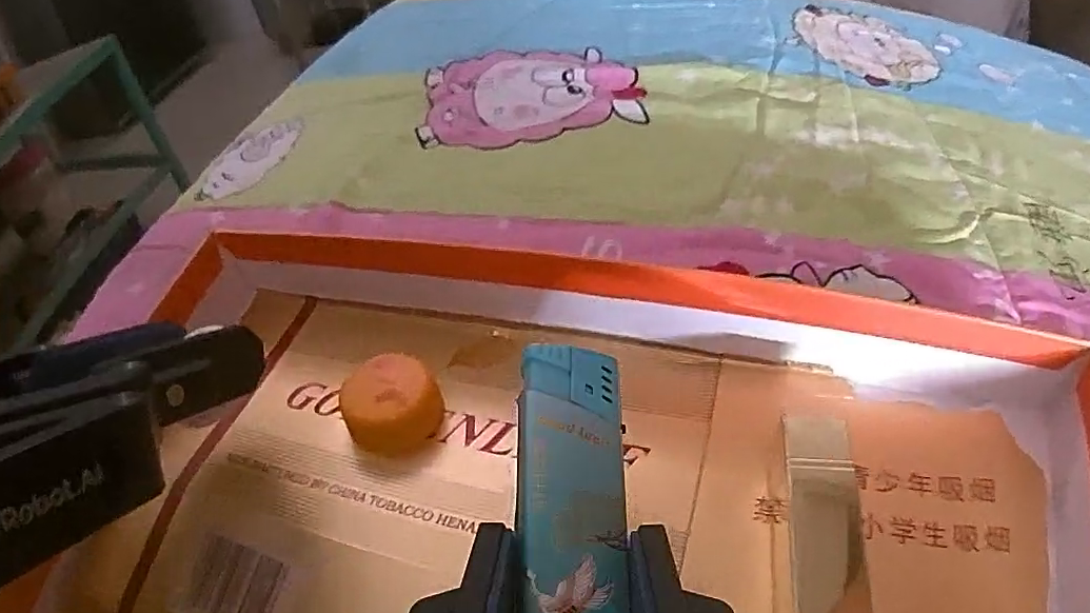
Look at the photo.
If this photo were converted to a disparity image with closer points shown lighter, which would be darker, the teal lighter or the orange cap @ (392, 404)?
the orange cap
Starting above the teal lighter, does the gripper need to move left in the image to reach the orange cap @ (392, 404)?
yes
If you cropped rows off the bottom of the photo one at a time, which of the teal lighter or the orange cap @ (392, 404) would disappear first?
the teal lighter
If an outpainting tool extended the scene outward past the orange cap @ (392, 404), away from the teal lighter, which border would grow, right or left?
left
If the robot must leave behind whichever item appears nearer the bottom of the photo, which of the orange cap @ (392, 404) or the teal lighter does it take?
the orange cap
